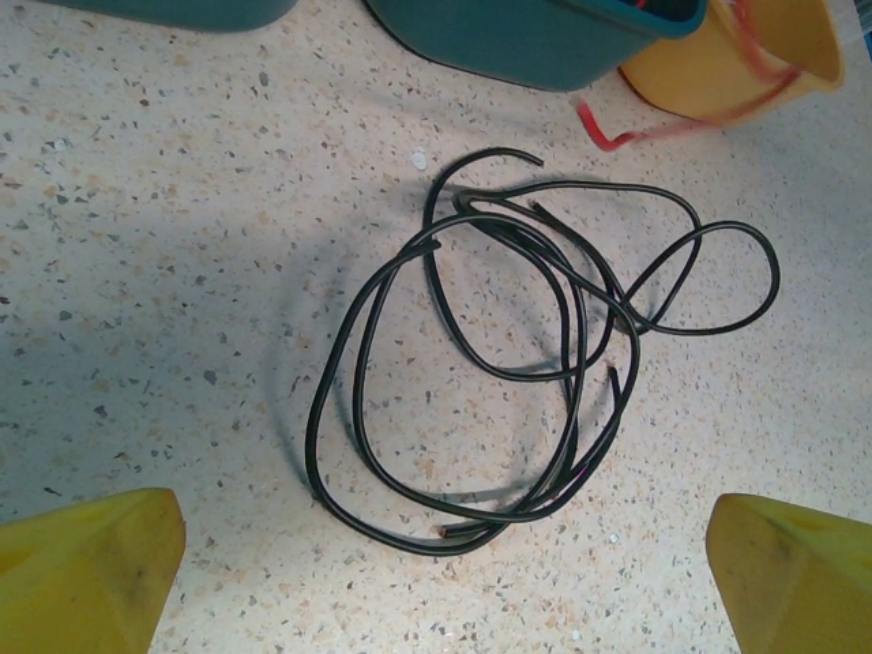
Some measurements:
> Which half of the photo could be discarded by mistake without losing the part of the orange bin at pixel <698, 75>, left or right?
Left
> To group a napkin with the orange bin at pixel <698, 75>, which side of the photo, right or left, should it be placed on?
Right
